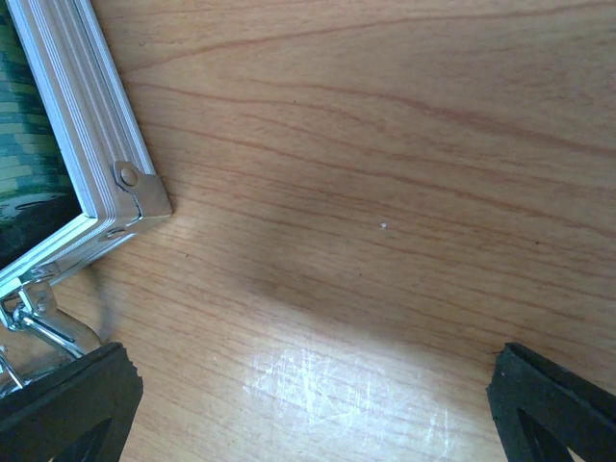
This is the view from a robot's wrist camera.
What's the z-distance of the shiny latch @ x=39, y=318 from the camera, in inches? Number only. 5.0
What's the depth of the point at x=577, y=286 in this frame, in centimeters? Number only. 9.0
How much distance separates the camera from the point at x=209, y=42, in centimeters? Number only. 12.4
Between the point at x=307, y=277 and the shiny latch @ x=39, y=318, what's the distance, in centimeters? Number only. 9.3
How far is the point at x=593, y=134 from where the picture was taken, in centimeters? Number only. 8.7
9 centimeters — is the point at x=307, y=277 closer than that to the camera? no
